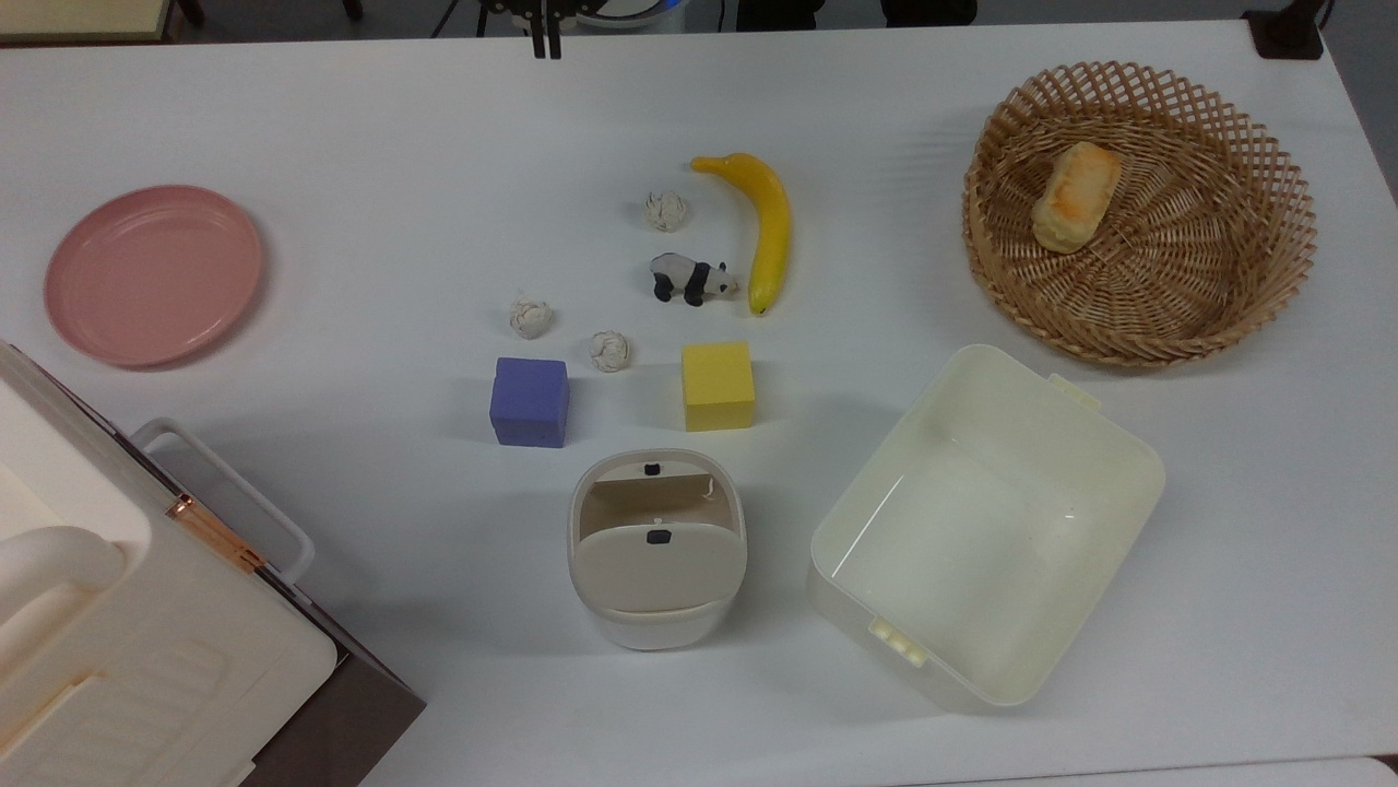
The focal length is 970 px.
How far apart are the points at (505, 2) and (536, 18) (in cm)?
2.5
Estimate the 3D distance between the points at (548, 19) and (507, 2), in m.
0.03
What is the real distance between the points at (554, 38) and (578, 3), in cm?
3.6
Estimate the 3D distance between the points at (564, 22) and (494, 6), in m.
0.05
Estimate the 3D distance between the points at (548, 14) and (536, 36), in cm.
2.3
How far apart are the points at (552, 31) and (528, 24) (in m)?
0.02
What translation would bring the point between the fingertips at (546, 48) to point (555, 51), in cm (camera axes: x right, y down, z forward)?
0.8, 0.7, -1.2
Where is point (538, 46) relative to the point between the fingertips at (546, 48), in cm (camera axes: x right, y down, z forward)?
-0.2, 0.5, -1.7
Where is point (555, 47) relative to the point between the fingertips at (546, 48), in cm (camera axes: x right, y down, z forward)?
0.8, 0.5, -1.5
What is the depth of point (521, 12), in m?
0.62
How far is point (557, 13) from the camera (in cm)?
62.4
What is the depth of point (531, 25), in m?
0.64
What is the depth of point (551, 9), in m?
0.62
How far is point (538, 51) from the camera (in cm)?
65.7
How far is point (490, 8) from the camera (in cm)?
61.9
